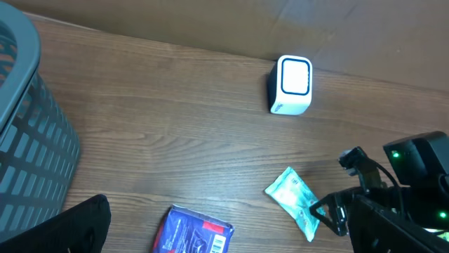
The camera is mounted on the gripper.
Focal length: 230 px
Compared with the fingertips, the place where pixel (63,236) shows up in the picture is lower.
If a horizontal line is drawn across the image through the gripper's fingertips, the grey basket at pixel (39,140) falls above it.
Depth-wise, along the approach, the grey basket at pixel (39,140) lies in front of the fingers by 18 cm.
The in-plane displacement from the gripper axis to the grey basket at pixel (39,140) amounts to 24 cm to the left and 7 cm down.
